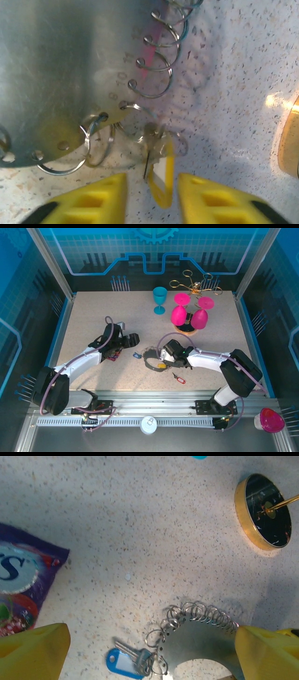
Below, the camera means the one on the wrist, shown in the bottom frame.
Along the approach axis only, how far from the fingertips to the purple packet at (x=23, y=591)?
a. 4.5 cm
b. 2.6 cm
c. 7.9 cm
a.
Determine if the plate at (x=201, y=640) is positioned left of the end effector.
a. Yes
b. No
b.
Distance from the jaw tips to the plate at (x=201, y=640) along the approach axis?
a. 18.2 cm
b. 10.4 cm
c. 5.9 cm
b.
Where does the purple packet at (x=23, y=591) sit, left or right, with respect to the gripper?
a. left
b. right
a.
